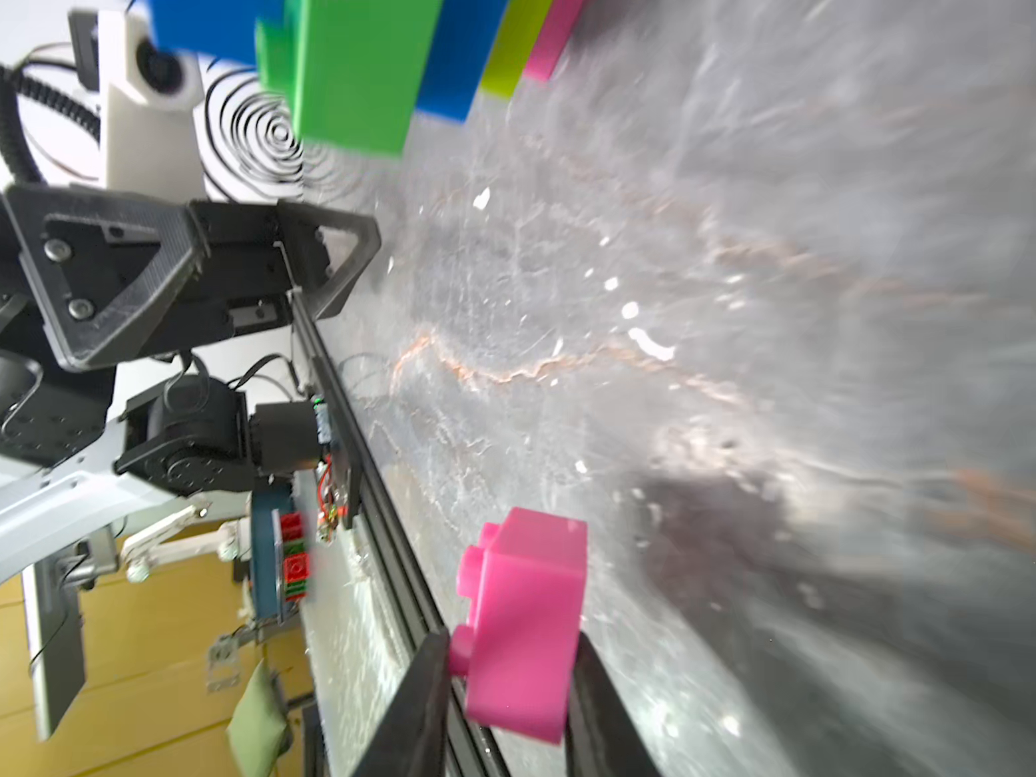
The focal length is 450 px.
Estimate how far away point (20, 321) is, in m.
0.248
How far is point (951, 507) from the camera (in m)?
0.064
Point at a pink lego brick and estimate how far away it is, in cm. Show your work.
Position in the image: (521, 575)
Edge pixels: (468, 617), (579, 631)
Size in pixels = √((579 − 468)² + (631 − 617)²) = 112 px
Actual size ≈ 2.1 cm
Depth = focal length × actual size / size in pixels = 450 × 2.1 / 112 = 8.4 cm
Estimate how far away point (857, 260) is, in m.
0.071
